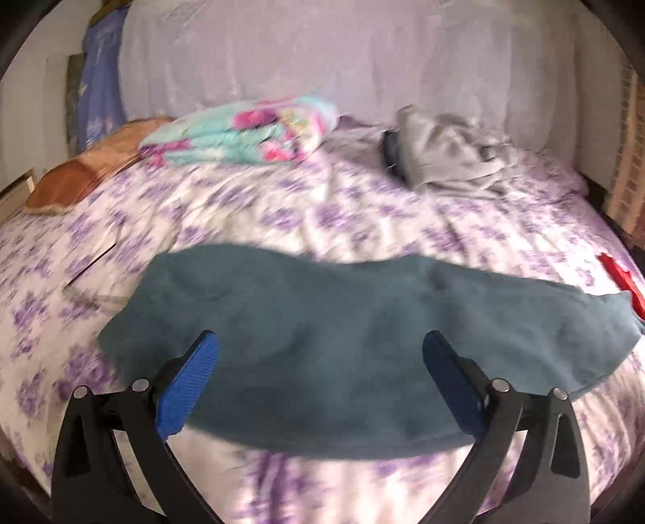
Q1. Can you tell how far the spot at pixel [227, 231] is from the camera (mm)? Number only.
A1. 240

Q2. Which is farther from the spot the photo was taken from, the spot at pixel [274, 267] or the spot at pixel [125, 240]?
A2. spot at pixel [125, 240]

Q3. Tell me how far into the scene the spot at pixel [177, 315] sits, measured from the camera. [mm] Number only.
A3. 134

